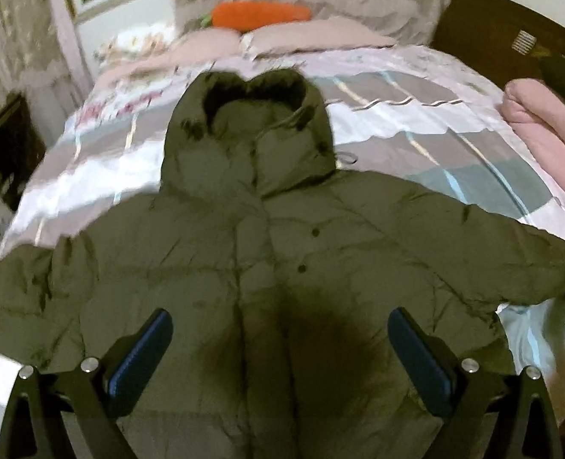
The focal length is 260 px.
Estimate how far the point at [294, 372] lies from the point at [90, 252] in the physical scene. 33.7 centimeters
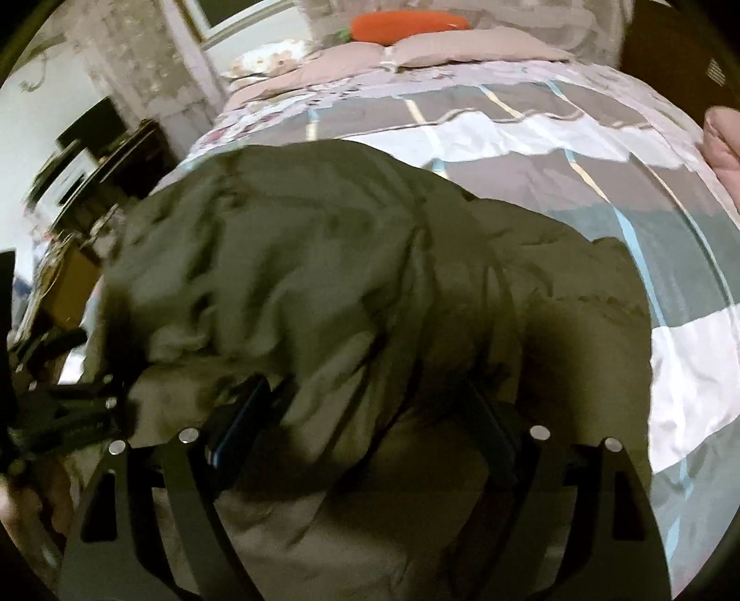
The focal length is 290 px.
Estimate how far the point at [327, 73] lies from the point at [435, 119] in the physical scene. 72.2 centimeters
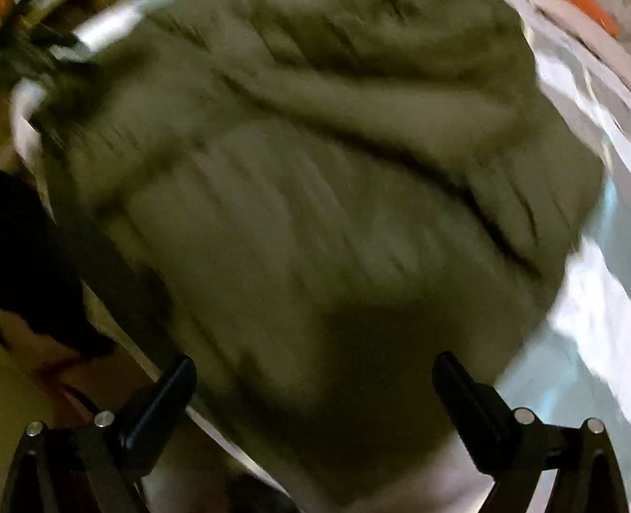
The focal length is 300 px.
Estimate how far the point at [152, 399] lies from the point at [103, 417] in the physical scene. 1.8 centimeters
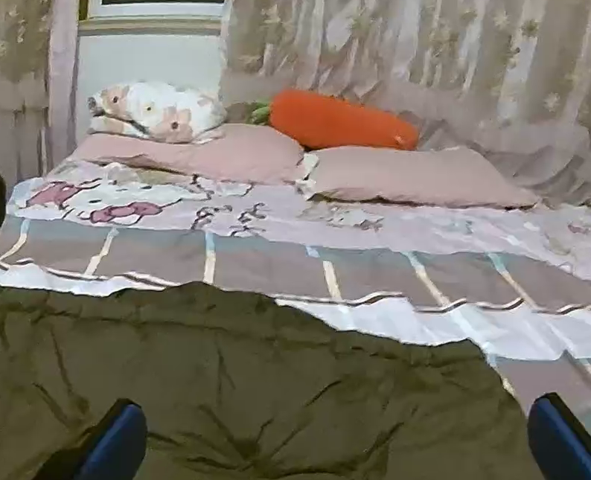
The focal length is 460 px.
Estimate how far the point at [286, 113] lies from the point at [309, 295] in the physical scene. 96.8 centimeters
